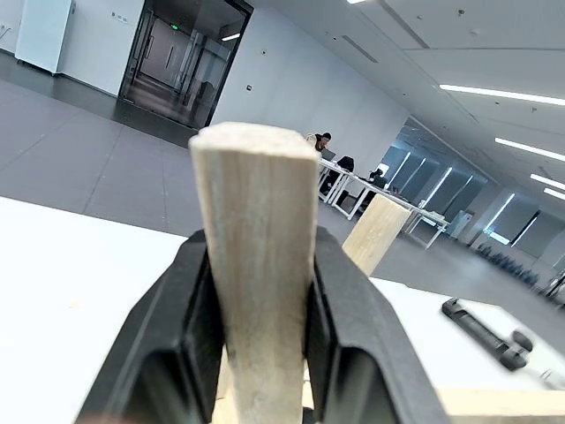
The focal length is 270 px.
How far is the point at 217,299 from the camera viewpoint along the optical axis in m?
0.07

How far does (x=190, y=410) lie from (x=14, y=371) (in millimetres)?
242

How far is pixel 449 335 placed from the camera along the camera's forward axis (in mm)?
595

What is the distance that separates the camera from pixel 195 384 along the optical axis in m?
0.06

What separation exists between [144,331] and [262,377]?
4.1 cm

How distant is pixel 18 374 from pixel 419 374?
28.7cm

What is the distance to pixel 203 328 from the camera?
0.211 ft

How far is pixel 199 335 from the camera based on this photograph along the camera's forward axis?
0.06 metres

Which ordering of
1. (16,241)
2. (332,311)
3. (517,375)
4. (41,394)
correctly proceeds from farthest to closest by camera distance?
(517,375) → (16,241) → (41,394) → (332,311)

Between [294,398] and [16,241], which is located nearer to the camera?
[294,398]

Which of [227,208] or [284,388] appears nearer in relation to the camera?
[227,208]

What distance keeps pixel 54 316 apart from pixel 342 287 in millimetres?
307

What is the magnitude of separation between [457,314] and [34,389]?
0.80 m

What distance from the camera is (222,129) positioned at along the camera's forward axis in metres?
0.07

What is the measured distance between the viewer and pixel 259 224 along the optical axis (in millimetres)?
62

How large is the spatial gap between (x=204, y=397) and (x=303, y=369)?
30 millimetres

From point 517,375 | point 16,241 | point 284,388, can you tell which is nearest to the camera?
point 284,388

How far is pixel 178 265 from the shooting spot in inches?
2.73

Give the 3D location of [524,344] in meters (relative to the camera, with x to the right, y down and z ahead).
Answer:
(0.618, 0.311, 0.660)

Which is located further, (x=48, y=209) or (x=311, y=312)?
(x=48, y=209)

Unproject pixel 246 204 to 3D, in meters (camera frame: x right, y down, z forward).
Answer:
(-0.007, -0.003, 0.061)

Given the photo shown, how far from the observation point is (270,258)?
65 mm

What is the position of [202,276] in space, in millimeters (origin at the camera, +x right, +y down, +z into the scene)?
(-19, 14, 69)
